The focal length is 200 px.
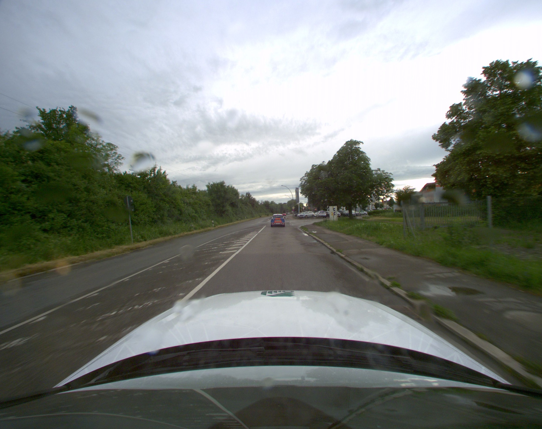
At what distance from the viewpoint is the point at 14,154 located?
39.5 ft

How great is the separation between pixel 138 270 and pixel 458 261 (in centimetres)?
879

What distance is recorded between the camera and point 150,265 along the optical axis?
6.77 metres

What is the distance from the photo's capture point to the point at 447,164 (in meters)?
17.9

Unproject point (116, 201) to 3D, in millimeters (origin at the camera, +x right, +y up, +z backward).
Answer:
(-12373, 913, -15874)

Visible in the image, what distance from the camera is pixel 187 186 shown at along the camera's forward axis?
124 feet

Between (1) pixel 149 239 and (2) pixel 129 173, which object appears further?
(2) pixel 129 173

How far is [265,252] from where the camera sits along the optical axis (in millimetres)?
8075

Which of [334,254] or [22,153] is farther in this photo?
[22,153]

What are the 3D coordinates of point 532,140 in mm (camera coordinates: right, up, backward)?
(15708, 4389, -12366)

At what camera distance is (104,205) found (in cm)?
1462

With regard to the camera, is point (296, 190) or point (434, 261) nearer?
point (434, 261)

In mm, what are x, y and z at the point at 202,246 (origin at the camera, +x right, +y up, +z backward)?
(-3818, -1690, -10641)

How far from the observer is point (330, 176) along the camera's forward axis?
25.3 metres

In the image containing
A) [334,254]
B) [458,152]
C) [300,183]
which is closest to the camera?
[334,254]

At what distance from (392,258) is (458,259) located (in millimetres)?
1510

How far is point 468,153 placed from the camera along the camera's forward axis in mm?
15040

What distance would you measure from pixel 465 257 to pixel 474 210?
46.0ft

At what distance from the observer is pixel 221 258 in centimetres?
697

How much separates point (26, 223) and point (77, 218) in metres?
2.56

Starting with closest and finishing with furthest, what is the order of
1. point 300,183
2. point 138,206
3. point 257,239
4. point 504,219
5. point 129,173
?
1. point 257,239
2. point 504,219
3. point 138,206
4. point 129,173
5. point 300,183

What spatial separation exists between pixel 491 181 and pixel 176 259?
1955 centimetres

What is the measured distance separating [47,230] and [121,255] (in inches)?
215
